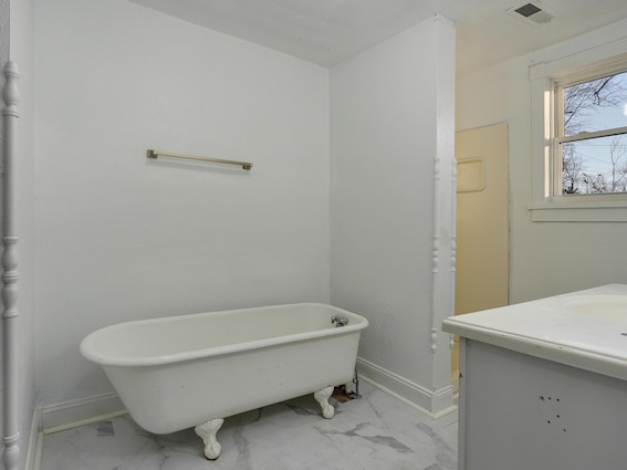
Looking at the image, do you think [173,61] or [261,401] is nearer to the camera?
[261,401]

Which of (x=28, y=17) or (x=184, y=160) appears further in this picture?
(x=184, y=160)

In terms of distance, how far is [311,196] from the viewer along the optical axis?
271cm

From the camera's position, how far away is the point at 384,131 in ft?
7.64

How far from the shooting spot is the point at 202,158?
216 cm

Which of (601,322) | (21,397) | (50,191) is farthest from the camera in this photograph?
(50,191)

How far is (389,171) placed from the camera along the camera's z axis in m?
2.30

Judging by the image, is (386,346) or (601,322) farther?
(386,346)

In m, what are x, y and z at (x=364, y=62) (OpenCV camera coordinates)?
(0.35, -1.19, 2.46)

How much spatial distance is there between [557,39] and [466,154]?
2.86 ft

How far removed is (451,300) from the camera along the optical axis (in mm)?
2096

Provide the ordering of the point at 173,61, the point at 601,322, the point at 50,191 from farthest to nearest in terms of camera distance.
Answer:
the point at 173,61 > the point at 50,191 > the point at 601,322

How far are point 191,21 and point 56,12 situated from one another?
682 millimetres

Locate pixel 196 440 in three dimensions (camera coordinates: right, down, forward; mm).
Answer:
(-566, 993, 1719)

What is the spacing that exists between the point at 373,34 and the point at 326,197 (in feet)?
3.75

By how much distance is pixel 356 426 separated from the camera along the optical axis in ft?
6.08

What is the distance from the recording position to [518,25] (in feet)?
6.81

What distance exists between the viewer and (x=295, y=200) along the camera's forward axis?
2.63 meters

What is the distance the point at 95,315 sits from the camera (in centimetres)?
191

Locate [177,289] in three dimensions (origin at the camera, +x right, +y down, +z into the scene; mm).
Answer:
(-815, 325, 2131)

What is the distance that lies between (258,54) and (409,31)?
100 centimetres

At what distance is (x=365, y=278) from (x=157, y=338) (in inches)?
53.4

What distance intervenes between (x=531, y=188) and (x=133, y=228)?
2.51m
